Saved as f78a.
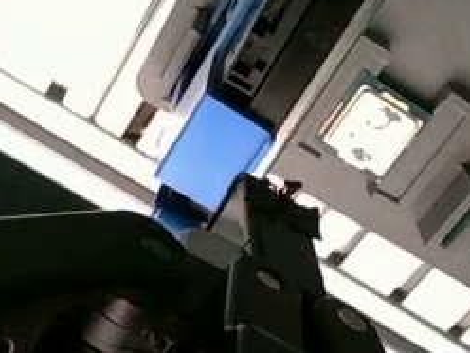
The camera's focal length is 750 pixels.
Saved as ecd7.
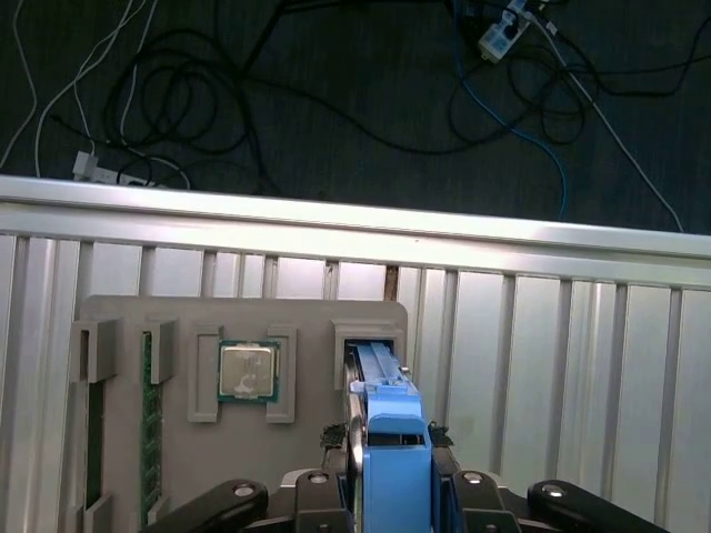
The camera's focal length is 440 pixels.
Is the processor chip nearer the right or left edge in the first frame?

Right.

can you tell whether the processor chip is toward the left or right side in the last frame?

Left.

